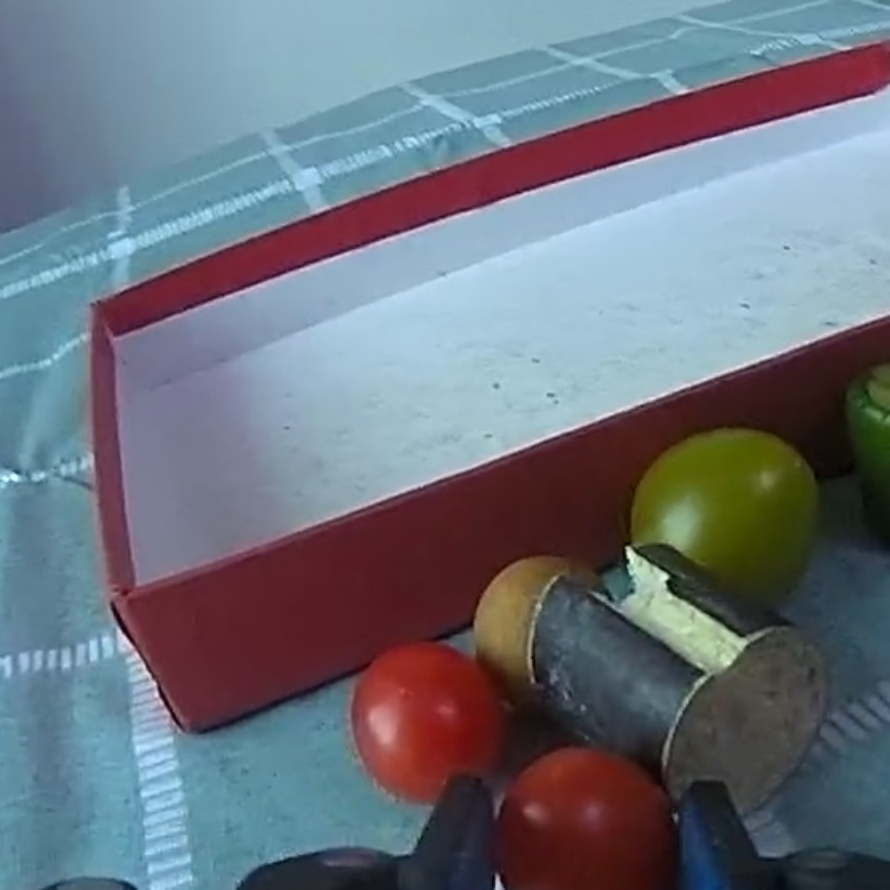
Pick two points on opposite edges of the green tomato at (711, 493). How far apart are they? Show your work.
Actual size ≈ 3.2 cm
Edges: (652, 463), (812, 544)
Size in pixels = sqrt((812 - 652)^2 + (544 - 463)^2) = 179 px
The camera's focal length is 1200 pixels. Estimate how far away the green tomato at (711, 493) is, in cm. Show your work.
Depth = focal length * actual size / size in pixels = 1200 * 3.2 / 179 = 21.5 cm
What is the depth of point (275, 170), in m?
0.583
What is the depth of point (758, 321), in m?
0.320
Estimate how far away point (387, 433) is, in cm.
30.7
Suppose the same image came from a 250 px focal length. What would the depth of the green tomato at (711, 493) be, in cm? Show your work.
Depth = focal length * actual size / size in pixels = 250 * 3.2 / 179 = 4.5 cm
